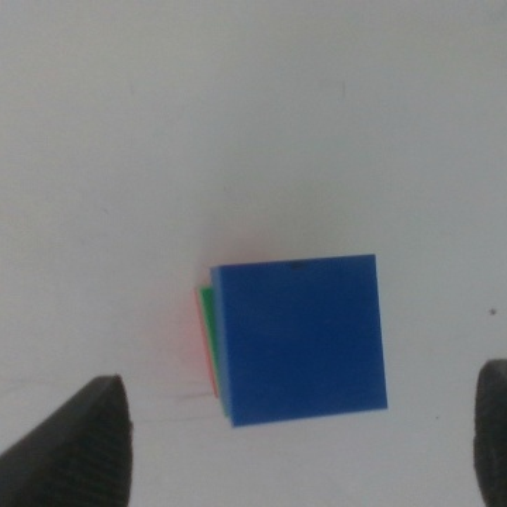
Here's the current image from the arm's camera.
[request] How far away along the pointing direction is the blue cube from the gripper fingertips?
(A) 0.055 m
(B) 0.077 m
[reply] B
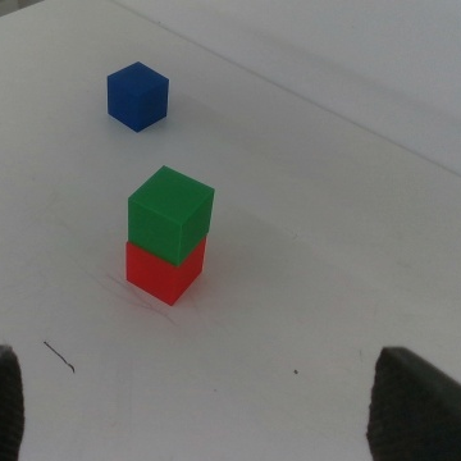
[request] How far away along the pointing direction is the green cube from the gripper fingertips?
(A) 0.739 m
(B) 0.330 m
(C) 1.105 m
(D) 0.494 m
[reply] B
